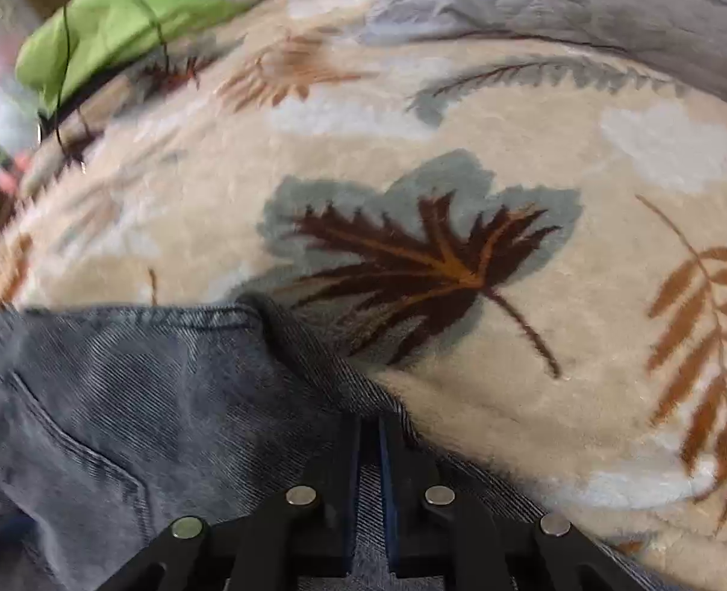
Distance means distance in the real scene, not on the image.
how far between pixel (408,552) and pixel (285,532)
~1.0 inches
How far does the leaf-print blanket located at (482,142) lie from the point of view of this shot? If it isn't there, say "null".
~7.1 inches
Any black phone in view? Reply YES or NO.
NO
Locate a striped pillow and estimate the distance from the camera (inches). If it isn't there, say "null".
null
